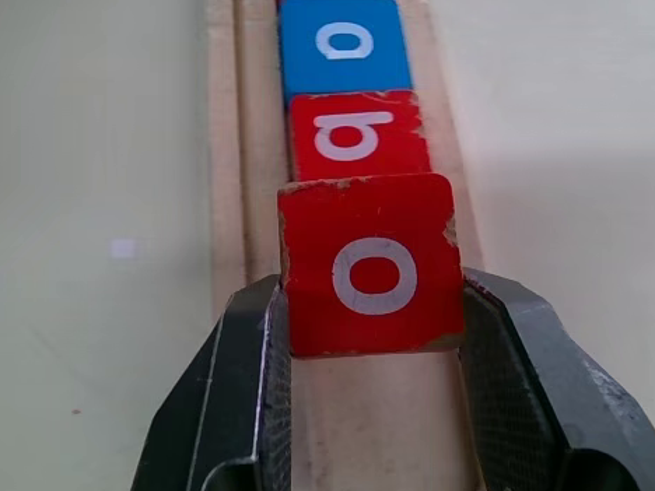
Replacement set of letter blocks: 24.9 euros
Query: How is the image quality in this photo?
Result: Slightly soft and grainy
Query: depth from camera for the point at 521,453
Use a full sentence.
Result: From the lens, the point at 521,453 is about 2.6 inches away.
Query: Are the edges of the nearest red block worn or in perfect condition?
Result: Its edges are worn, with some of the paint chipped away.
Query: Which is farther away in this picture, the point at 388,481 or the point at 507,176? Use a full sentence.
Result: Between the point at 388,481 and the point at 507,176, the one lying at greater depth is the point at 507,176.
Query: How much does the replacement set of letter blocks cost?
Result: The replacement set costs 24.9 euros.
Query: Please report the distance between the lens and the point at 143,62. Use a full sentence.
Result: The estimated depth of the point at 143,62 from the camera is 5.7 inches.
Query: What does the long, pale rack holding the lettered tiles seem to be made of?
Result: Wood
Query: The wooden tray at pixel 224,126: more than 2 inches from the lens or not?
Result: Yes.
